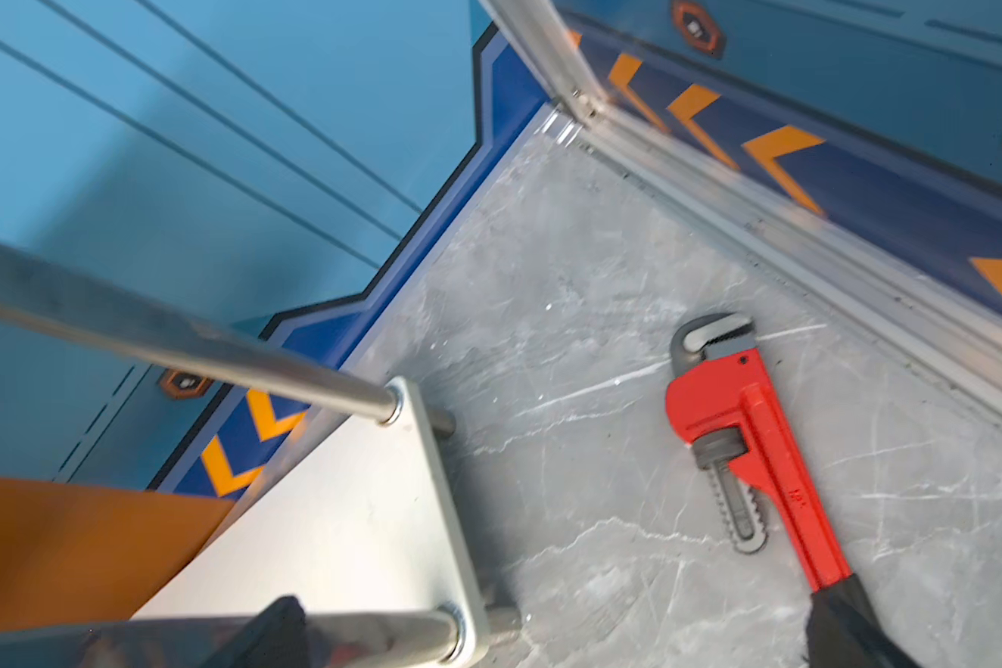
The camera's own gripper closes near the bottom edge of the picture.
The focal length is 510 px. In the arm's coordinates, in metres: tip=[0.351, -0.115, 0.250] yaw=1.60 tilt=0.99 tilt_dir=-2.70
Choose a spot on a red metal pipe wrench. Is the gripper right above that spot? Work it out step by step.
Red metal pipe wrench: pixel (750, 426)
Spot straight below the gripper: (782, 594)
Error right in the image ≈ -0.002 m
Error up in the image ≈ 0.085 m
Image right, in the arm's axes = (cos(yaw), sin(yaw)) = (cos(1.60), sin(1.60)) = (-0.029, 1.000)
Image up, in the arm's axes = (-sin(yaw), cos(yaw)) = (-1.000, -0.029)
Move = error right * image right + error up * image up = -0.002 * (-0.029, 1.000) + 0.085 * (-1.000, -0.029) = (-0.085, -0.004) m
Goal = tip + move = (0.351, -0.115) + (-0.085, -0.004) = (0.266, -0.119) m
Length of the move = sqrt((-0.085)^2 + (-0.004)^2) = 0.085 m
Lined up (within 0.02 m)? 0.085 >= 0.02, so no
